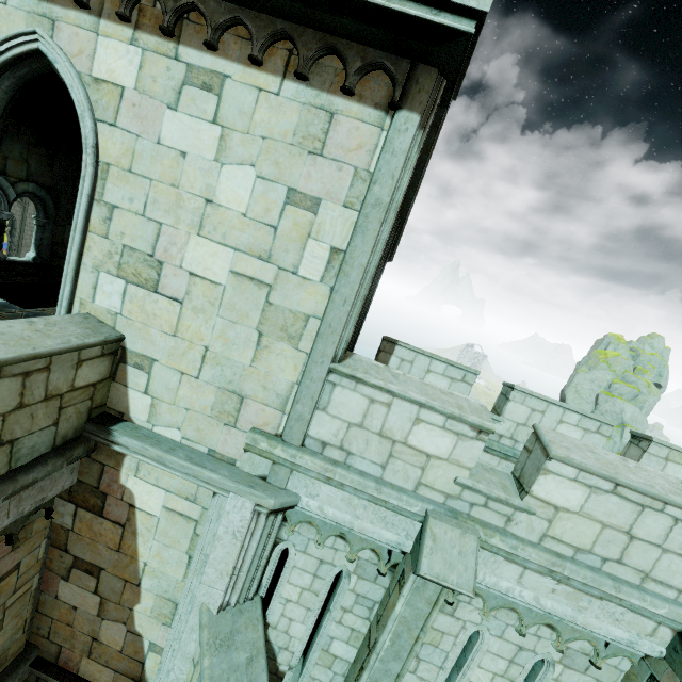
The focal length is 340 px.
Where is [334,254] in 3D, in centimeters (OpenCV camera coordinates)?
(-8, -106, 415)

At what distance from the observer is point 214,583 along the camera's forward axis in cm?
477

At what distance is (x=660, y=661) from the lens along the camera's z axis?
4383 mm

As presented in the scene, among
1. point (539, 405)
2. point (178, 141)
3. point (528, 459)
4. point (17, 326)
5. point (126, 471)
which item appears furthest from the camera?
point (539, 405)

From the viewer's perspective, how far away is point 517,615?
15.8 feet

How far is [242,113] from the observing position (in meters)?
4.04

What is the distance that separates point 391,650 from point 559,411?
18.3 ft

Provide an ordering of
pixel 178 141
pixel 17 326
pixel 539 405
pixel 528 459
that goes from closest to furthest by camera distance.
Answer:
pixel 17 326
pixel 178 141
pixel 528 459
pixel 539 405

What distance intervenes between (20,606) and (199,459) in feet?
12.4

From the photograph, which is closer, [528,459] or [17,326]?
[17,326]

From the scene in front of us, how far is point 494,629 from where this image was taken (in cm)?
488

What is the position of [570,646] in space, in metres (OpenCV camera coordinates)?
(3.21, 4.27, 4.77)

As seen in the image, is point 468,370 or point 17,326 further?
point 468,370

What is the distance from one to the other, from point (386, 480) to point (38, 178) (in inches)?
435

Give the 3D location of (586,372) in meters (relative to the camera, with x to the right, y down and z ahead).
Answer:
(29.44, 3.77, 40.88)

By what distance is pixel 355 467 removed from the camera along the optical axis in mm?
4566

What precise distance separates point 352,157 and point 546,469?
4.43 m

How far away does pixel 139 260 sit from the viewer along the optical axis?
451 cm

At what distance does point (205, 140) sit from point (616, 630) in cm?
806

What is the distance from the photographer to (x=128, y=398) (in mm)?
4867

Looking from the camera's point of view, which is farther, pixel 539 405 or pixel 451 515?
pixel 539 405

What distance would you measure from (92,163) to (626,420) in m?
47.9

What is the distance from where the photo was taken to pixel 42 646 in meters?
5.89
